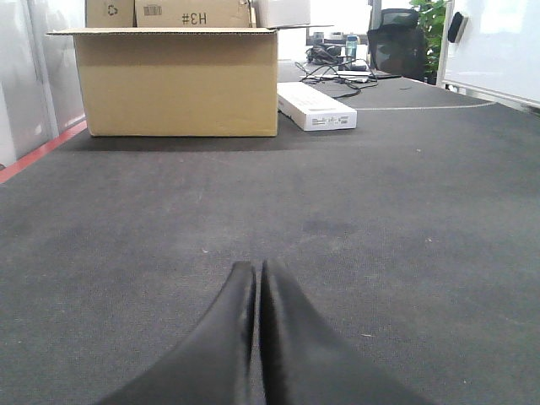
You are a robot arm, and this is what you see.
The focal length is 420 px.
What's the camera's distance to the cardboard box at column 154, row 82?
94.5cm
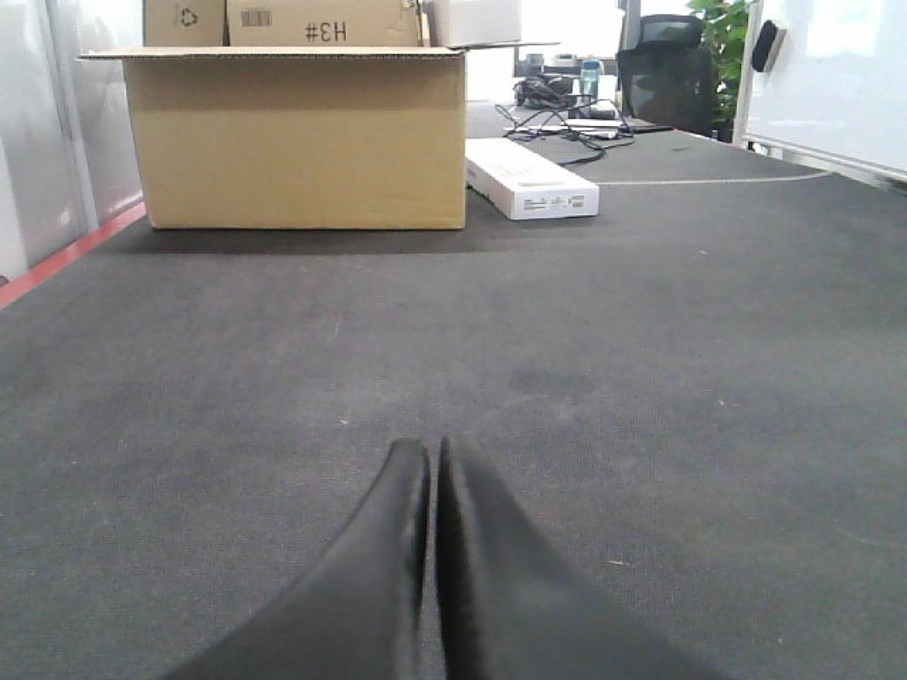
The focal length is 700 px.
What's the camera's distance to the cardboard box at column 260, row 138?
94.5cm
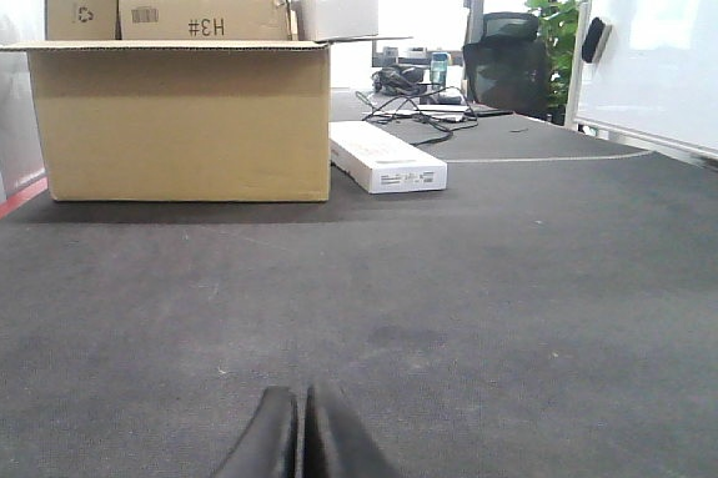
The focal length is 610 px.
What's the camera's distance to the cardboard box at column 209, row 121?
94.6cm
